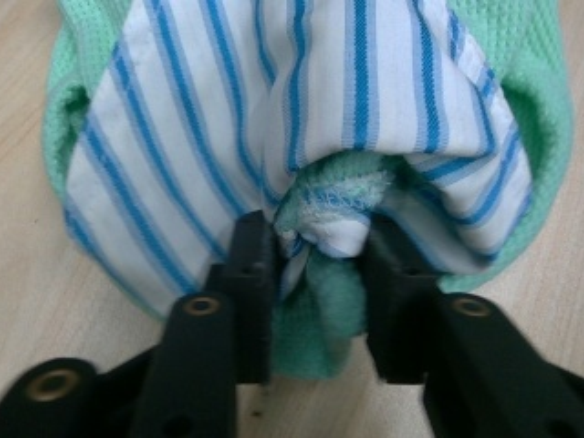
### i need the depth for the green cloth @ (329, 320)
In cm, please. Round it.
9

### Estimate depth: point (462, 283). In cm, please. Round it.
9

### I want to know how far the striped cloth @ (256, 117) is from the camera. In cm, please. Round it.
9

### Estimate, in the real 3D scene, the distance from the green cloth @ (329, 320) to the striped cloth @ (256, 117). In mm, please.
48

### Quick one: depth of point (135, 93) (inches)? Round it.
3

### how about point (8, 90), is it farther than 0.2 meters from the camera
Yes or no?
no

